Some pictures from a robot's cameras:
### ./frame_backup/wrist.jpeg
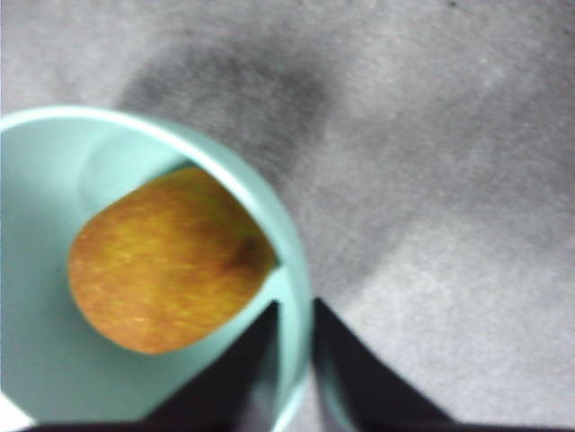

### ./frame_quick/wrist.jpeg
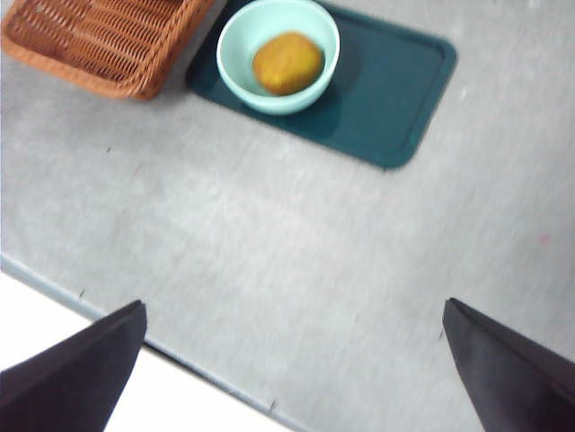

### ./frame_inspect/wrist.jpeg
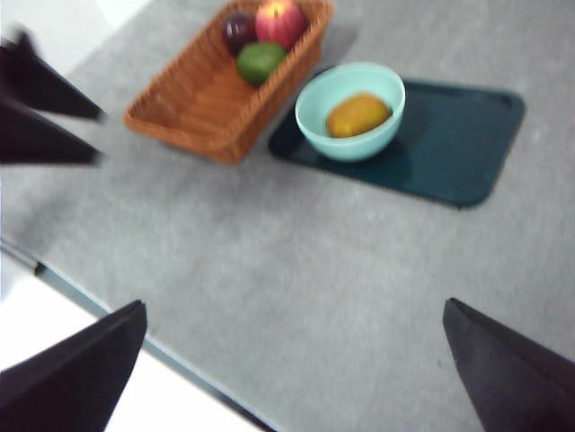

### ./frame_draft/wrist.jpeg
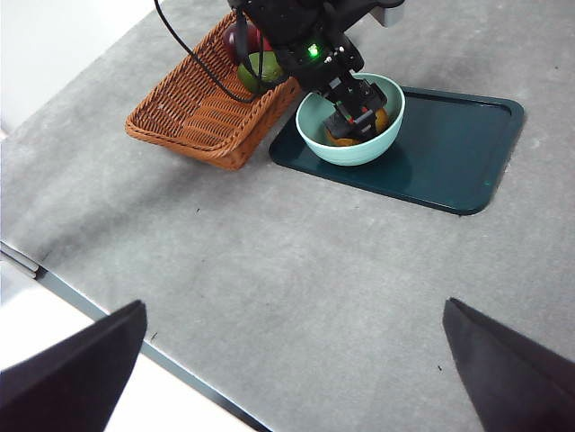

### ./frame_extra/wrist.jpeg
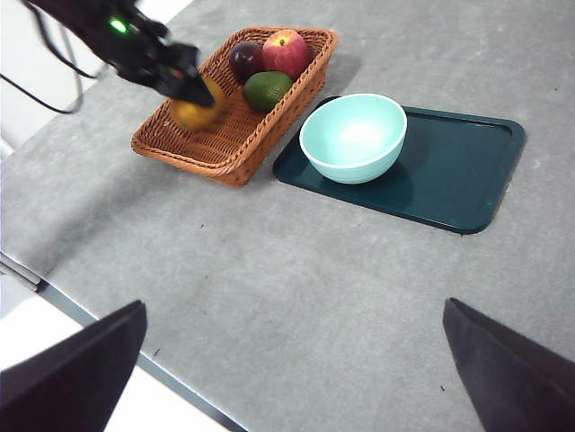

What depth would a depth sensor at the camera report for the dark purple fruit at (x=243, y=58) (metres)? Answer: About 0.596 m
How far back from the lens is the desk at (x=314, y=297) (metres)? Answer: About 0.402 m
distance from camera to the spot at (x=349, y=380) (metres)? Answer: About 0.346 m
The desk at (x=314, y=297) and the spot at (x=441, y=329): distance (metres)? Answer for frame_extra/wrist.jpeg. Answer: About 0.120 m
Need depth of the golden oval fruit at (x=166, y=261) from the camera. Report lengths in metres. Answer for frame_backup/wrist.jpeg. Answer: About 0.117 m
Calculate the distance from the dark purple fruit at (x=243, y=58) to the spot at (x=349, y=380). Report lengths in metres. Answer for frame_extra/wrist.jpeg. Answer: About 0.464 m
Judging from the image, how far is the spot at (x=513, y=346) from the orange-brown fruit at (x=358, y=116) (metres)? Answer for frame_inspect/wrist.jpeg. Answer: About 0.381 m
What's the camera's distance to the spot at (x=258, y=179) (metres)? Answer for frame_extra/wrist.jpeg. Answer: About 0.528 m
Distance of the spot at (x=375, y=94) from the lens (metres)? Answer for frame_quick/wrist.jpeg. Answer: About 0.429 m
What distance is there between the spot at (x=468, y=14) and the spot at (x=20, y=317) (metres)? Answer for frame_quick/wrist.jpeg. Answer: About 0.570 m
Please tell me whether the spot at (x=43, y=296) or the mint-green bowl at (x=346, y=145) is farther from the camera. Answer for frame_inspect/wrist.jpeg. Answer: The spot at (x=43, y=296)
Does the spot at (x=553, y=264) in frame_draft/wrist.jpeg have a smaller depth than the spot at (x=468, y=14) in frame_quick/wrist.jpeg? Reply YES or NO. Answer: YES
